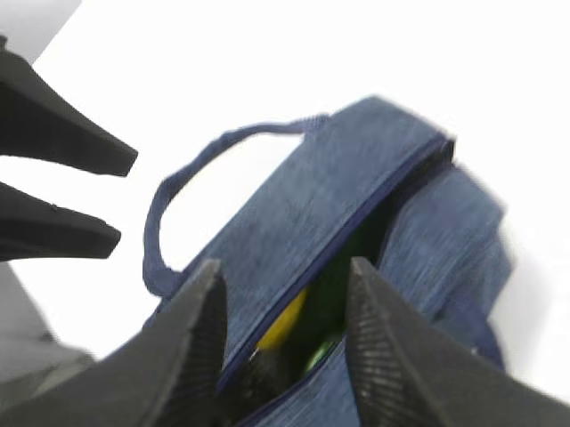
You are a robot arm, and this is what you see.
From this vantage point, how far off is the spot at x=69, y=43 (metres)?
Approximately 0.642 m
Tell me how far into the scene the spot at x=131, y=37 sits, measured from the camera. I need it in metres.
Approximately 0.590 m
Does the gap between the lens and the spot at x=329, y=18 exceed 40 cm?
Yes
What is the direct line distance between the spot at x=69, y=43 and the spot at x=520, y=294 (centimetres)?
Approximately 65.4 cm
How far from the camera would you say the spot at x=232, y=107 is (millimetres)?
Approximately 492 mm
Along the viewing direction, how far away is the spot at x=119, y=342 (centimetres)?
Approximately 45.6 cm
